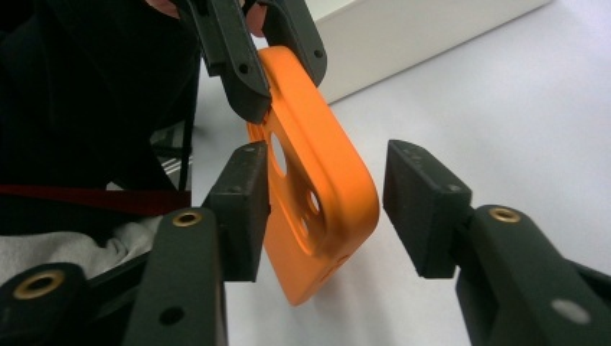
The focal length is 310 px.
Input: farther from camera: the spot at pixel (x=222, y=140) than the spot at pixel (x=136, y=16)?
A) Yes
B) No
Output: A) Yes
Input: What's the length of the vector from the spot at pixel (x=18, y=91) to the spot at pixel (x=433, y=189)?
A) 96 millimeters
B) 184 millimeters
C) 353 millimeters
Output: C) 353 millimeters
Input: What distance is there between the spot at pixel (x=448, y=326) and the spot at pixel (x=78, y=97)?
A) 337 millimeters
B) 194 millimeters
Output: A) 337 millimeters
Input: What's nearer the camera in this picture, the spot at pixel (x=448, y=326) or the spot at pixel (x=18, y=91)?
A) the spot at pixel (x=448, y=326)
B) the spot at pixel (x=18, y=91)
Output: A) the spot at pixel (x=448, y=326)
